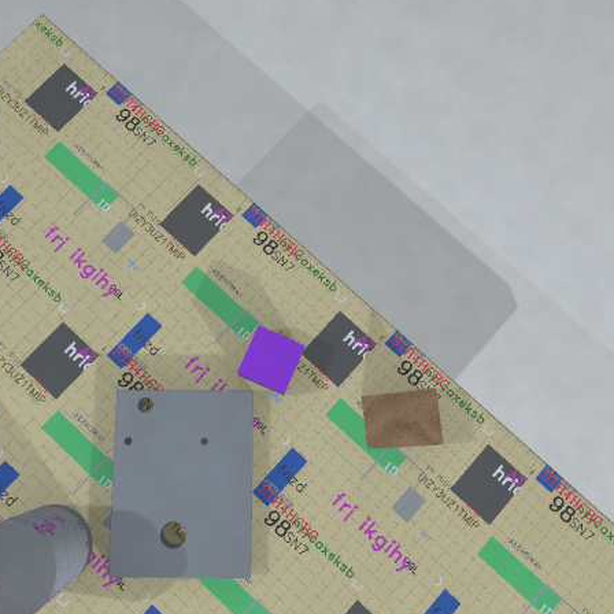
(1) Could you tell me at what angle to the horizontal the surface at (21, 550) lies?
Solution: 61 degrees
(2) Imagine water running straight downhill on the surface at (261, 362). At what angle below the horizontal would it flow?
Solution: 0 degrees
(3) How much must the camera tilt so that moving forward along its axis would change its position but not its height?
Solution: 79 degrees
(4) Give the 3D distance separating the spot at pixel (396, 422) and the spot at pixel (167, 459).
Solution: 18 cm
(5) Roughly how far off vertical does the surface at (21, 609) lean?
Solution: 29 degrees
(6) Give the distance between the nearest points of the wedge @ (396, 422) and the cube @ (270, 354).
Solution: 6 cm
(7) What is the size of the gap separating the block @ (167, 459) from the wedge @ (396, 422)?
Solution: 9 cm
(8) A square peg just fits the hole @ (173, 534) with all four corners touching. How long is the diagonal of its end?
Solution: 2 cm
